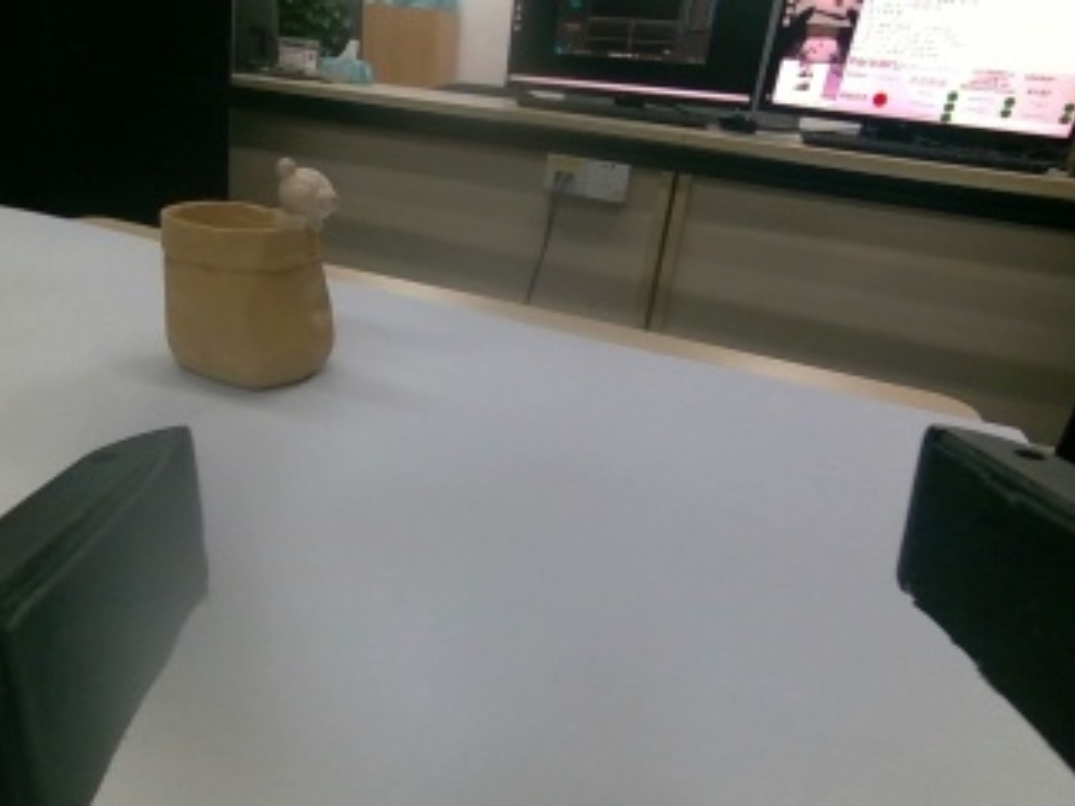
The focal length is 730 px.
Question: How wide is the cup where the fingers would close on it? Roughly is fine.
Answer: 3 inches.

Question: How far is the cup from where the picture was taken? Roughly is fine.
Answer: 13 inches.

